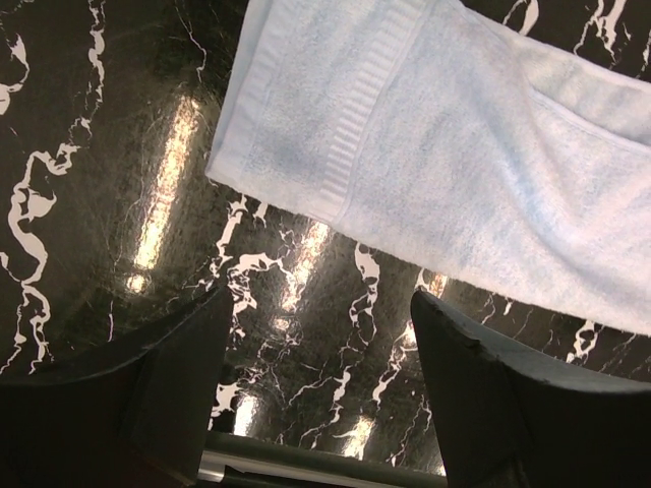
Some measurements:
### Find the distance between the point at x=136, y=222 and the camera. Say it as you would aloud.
twenty-five centimetres

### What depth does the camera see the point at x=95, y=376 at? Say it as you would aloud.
seven centimetres

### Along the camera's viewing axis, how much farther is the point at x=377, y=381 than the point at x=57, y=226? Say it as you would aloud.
eight centimetres

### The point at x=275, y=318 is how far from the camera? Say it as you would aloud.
twenty-nine centimetres

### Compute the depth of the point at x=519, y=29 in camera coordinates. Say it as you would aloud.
twenty-five centimetres

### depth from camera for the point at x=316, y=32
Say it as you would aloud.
twenty-three centimetres

